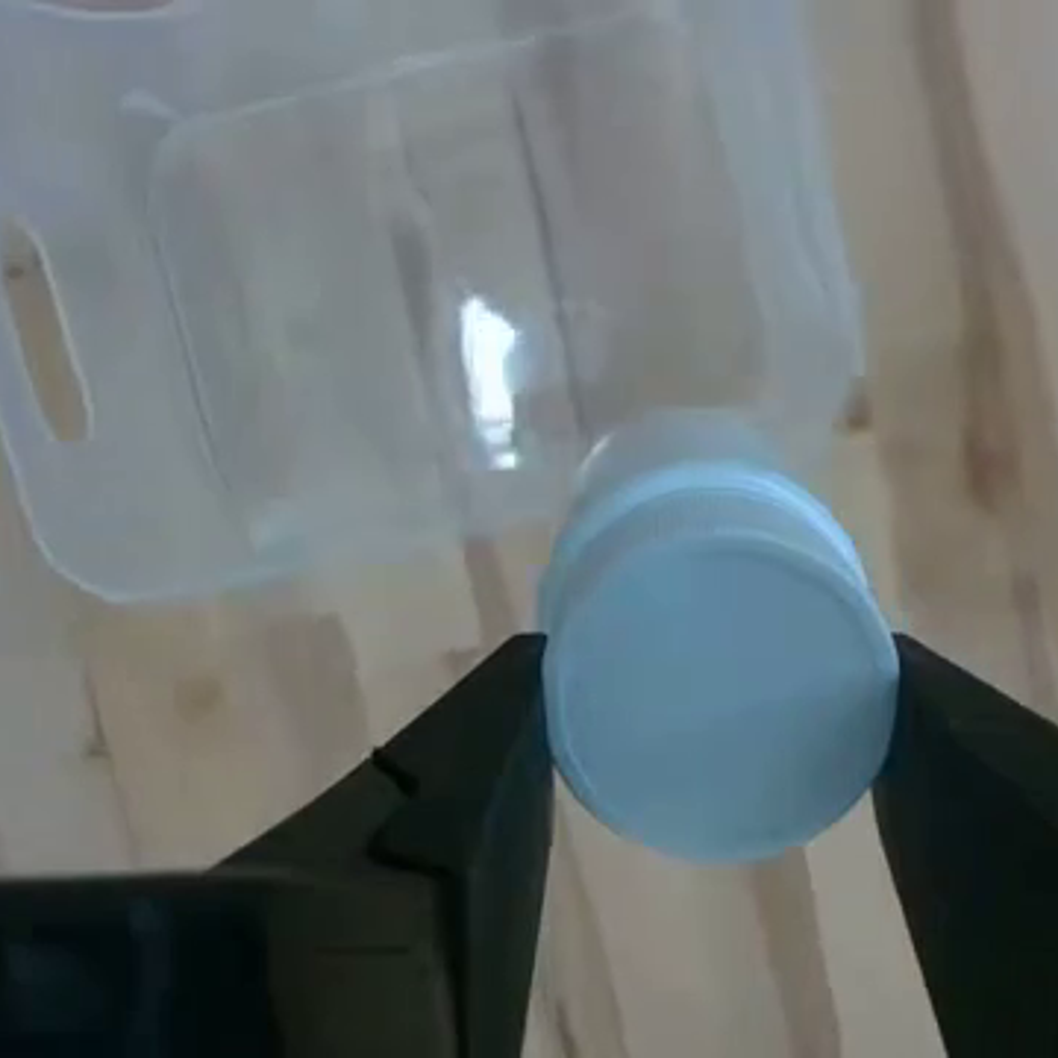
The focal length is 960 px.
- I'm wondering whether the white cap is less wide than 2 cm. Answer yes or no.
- No
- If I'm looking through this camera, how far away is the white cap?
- It's 9.3 cm away.
